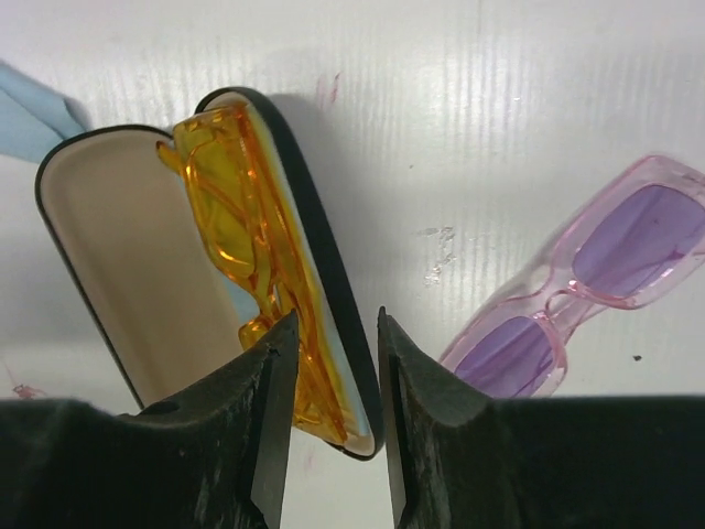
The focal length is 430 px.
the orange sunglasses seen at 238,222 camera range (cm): 16.4
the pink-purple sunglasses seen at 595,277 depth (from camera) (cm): 18.0
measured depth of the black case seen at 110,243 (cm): 16.6
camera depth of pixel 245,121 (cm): 14.2
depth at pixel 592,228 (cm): 18.7
